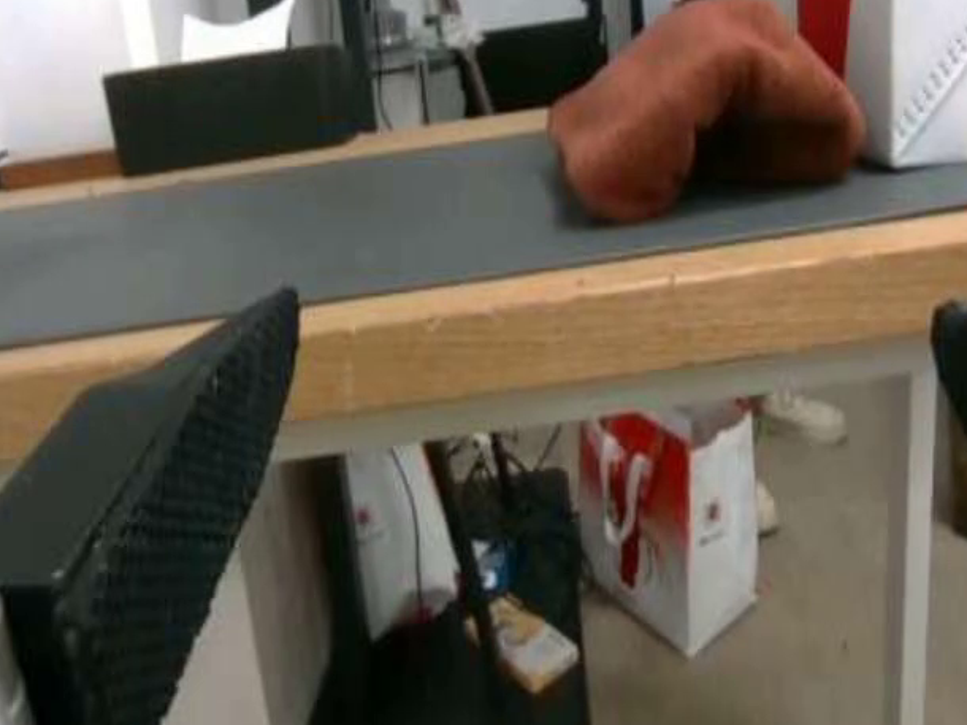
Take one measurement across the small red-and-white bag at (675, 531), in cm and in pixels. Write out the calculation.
Physical size ≈ 33.8 cm
Endpoints: (582, 540), (759, 524)
Size in the image = √((759 - 582)² + (540 - 524)²) = 178 px
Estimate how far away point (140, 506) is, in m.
0.08
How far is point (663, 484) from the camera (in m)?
1.31
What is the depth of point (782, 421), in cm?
195.0
